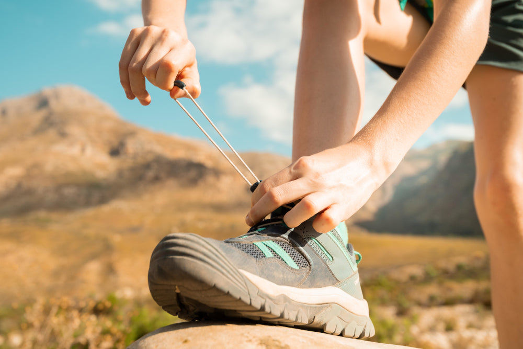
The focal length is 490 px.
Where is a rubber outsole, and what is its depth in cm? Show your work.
Position in the image: (234, 294)
Opposite edges: (150, 266), (372, 335)
Apparent size = sqrt((372 - 150)^2 + (335 - 266)^2) = 232 px
Real size: about 23.6 cm
Distance from the camera = focal length * real size / apparent size = 490 * 23.6 / 232 = 49.8 cm
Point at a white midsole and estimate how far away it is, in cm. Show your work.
Position in the image: (311, 295)
Opposite edges: (240, 271), (367, 307)
Apparent size = sqrt((367 - 240)^2 + (307 - 271)^2) = 132 px
Real size: about 15.7 cm
Distance from the camera = focal length * real size / apparent size = 490 * 15.7 / 132 = 58.3 cm
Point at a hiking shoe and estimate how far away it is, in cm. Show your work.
Position in the image: (263, 278)
Opposite edges: (150, 267), (360, 288)
Apparent size = sqrt((360 - 150)^2 + (288 - 267)^2) = 211 px
Real size: about 23.4 cm
Distance from the camera = focal length * real size / apparent size = 490 * 23.4 / 211 = 54.3 cm
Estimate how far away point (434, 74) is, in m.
0.549
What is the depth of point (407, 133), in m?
0.555
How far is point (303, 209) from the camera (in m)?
0.514
